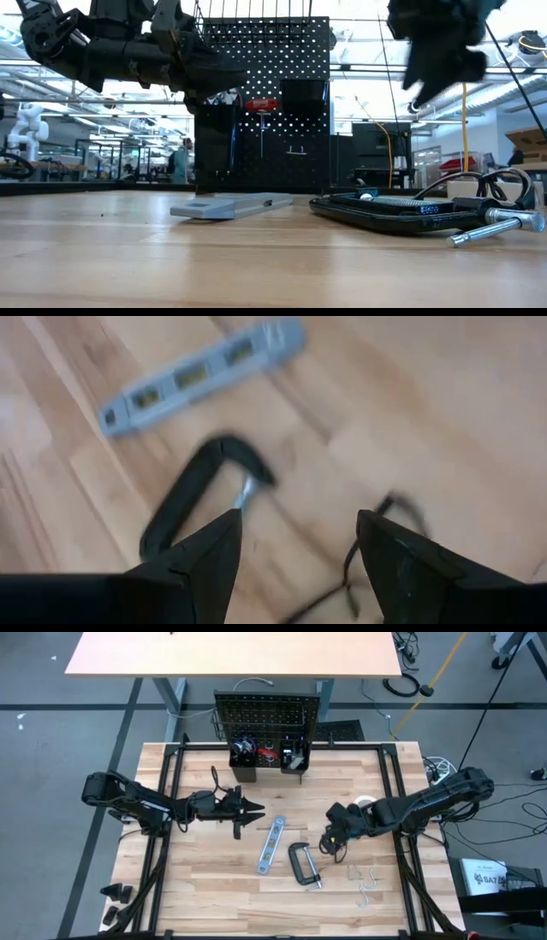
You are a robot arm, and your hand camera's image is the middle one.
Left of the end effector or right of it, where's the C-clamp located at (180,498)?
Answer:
From the hand's current position, the C-clamp located at (180,498) is to the left.
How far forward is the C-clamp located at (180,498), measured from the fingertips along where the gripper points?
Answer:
The C-clamp located at (180,498) lies ahead of the gripper tips, along the gripper axis, by 13.6 cm.
